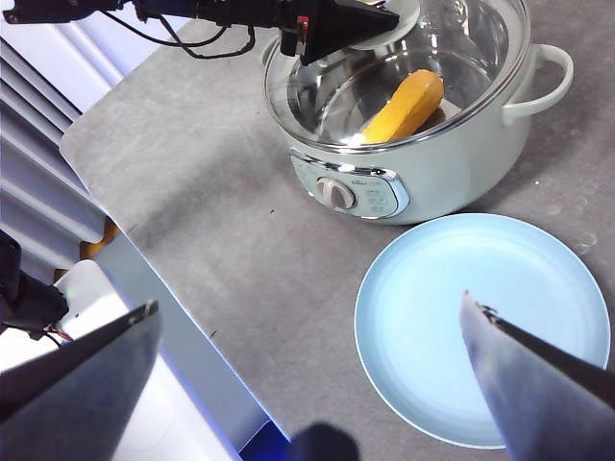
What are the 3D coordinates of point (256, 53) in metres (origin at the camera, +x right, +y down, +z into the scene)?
(-0.097, -0.288, 0.711)

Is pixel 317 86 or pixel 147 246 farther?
pixel 147 246

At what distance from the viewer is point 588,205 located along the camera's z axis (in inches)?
15.97

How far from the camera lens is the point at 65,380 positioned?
3.35 inches

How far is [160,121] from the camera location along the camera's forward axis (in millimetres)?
699

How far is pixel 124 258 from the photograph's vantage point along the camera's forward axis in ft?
5.228

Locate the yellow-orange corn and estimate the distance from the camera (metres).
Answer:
(404, 107), 0.419 metres

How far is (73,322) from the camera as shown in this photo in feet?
1.781

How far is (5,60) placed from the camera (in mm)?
1288

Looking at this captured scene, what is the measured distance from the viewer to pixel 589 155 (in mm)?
430

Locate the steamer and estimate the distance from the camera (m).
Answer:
[432,163], 0.354 m

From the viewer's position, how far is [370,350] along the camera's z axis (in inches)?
15.40

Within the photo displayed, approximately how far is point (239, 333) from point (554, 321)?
296 mm

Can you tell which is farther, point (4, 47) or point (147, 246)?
point (4, 47)

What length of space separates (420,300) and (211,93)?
48.1 centimetres

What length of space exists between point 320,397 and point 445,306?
14.1cm

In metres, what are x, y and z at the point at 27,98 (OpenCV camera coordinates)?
(-0.914, -0.416, 1.379)

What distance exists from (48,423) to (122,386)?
26mm

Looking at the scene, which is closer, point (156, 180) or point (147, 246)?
point (147, 246)

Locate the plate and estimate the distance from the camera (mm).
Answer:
[423,327], 394 mm
